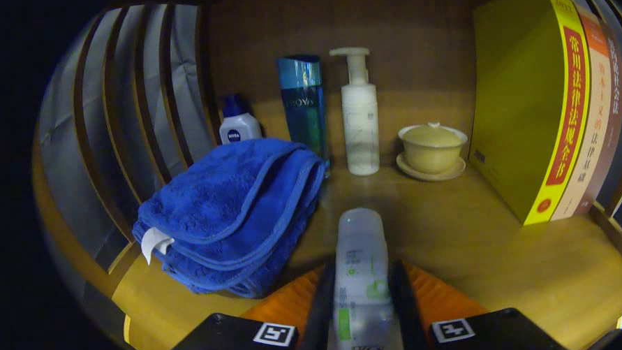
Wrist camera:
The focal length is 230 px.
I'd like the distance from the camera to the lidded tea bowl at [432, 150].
~222 millimeters
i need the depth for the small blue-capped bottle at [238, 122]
~310 millimeters
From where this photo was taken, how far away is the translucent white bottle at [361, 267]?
~125 millimeters
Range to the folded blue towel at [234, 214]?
~161 millimeters
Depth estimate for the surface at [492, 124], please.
~200 millimeters
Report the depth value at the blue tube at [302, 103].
~253 millimeters
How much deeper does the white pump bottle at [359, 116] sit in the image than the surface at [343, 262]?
~125 millimeters
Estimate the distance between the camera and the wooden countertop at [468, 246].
~152 millimeters
